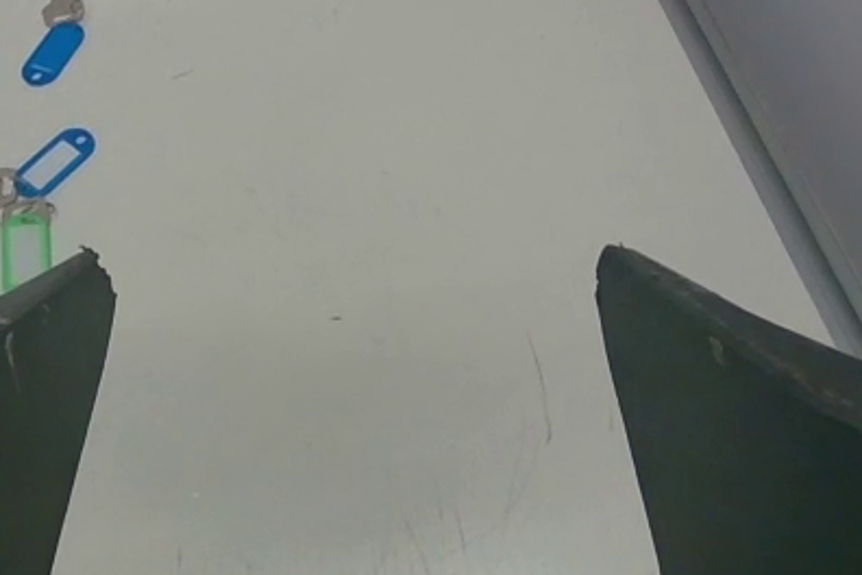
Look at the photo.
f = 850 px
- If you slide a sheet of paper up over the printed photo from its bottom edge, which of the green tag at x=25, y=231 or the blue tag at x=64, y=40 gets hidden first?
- The green tag.
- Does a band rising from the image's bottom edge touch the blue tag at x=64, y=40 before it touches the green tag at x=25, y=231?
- No.
